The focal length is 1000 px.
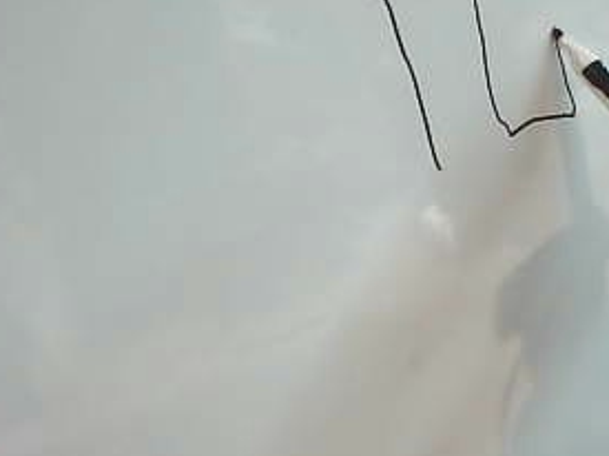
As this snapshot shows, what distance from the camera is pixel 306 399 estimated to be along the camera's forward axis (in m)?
0.553

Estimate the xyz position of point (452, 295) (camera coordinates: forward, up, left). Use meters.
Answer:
(0.565, -0.039, -0.084)

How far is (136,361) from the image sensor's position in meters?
0.520

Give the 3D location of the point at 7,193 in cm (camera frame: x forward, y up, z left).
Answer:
(48.6, 1.6, 13.4)

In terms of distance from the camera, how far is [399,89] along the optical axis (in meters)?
0.530

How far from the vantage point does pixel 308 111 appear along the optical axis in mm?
518

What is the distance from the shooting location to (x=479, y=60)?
1.768 ft

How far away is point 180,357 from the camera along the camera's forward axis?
52.7cm

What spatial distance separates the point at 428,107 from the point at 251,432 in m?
0.199

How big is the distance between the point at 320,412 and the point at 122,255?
0.457 feet

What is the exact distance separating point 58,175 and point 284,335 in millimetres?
140

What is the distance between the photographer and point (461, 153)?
54.8 centimetres

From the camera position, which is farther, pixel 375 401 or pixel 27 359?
pixel 375 401

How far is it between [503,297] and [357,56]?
0.166 meters

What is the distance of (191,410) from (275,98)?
16.7cm

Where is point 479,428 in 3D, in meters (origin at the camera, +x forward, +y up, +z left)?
(0.589, -0.119, -0.103)

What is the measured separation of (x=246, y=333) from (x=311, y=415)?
0.062 metres

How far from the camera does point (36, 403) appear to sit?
1.674 ft

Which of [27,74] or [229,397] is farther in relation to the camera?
[229,397]

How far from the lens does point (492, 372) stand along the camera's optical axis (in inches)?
22.99
